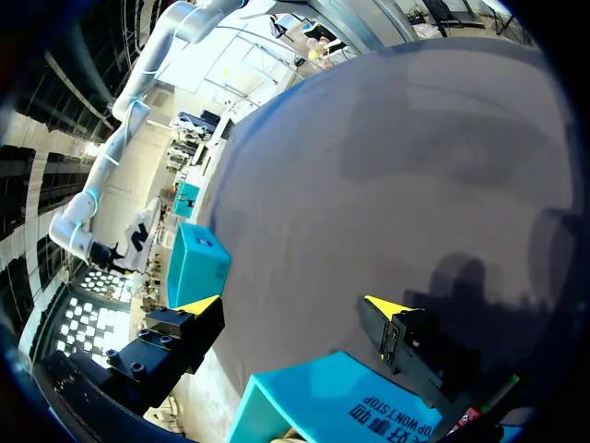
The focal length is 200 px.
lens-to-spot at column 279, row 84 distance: 254 cm
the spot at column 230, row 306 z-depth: 48 cm
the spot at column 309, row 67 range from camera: 236 cm
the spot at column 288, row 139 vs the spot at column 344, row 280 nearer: The spot at column 344, row 280
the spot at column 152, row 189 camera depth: 585 cm
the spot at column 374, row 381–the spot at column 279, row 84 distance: 345 cm
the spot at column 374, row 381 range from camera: 16 cm
